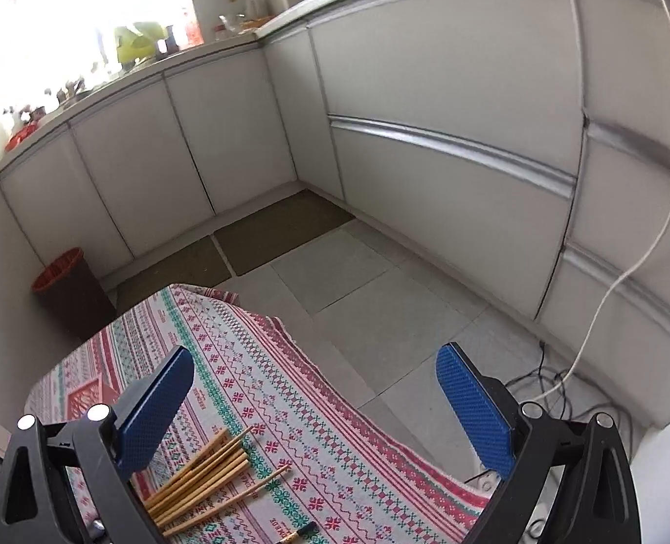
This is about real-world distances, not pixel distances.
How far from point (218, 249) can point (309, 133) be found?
57.3cm

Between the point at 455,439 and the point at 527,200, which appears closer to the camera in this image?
the point at 527,200

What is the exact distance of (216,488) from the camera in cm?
25.2

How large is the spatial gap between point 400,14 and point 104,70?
1567 millimetres

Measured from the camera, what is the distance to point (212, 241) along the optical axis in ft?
3.948

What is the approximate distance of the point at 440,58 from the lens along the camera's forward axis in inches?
16.39

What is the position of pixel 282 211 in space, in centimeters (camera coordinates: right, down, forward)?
(-22.5, -25.9, 127.0)

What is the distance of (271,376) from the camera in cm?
37.1

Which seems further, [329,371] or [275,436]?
[329,371]

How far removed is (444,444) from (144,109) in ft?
4.326

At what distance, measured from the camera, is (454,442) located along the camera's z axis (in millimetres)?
475

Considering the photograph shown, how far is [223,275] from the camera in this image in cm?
100.5

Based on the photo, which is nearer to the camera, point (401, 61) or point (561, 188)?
point (561, 188)

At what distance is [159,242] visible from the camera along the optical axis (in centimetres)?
110.3

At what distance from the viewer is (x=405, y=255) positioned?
91.3 cm

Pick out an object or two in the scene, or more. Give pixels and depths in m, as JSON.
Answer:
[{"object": "bamboo chopsticks", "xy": [208, 479], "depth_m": 0.261}, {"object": "pink basket", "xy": [85, 399], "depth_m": 0.269}]

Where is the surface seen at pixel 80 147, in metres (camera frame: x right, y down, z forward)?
(-0.912, -0.450, 0.725)

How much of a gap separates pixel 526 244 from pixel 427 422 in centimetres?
38.6
